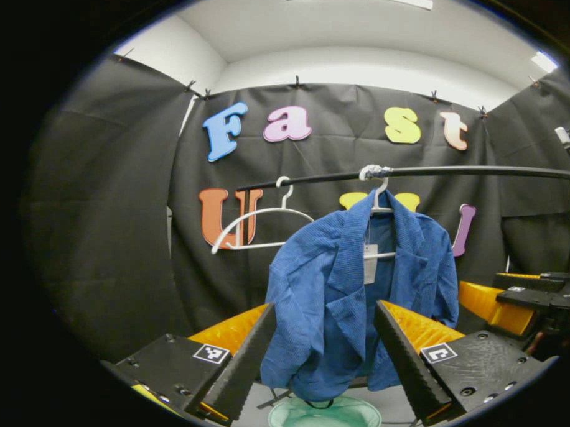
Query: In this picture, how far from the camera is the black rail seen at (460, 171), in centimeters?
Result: 21 cm
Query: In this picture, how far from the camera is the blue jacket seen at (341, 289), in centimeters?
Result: 27 cm
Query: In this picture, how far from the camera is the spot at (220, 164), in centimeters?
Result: 86 cm
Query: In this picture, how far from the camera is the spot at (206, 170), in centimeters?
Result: 87 cm
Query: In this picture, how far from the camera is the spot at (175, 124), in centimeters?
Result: 84 cm
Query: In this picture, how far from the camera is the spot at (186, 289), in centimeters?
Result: 84 cm
